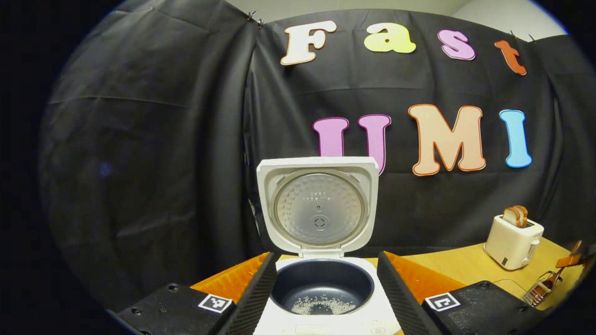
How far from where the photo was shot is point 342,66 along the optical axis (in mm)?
753

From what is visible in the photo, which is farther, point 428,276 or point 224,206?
point 224,206

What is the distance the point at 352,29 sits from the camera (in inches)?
28.43

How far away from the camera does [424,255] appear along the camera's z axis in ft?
1.753

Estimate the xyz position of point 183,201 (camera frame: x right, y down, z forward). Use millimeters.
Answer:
(-364, 118, 540)

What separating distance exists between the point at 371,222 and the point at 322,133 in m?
0.545

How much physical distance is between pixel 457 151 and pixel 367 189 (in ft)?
1.869

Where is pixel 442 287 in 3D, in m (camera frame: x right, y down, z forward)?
(0.078, 0.078, 0.068)

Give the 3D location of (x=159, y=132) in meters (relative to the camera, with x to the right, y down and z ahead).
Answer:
(-0.412, -0.116, 0.465)

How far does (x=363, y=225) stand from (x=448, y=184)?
1.781 feet

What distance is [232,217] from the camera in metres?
0.712

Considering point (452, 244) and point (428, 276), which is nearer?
point (428, 276)

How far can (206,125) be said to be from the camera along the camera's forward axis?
0.655m

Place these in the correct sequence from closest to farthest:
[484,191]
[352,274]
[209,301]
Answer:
[209,301]
[352,274]
[484,191]

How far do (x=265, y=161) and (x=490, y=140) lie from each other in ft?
2.925

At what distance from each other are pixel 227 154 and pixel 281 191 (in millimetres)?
438

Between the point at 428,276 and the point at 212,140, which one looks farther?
the point at 212,140

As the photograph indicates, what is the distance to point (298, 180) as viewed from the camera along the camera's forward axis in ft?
1.196

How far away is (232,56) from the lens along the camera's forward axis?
75.3cm

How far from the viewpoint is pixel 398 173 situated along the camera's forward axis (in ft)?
2.238

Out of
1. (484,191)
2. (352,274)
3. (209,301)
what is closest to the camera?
(209,301)

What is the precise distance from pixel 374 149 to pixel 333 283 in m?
0.555

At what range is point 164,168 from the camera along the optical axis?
0.485 meters
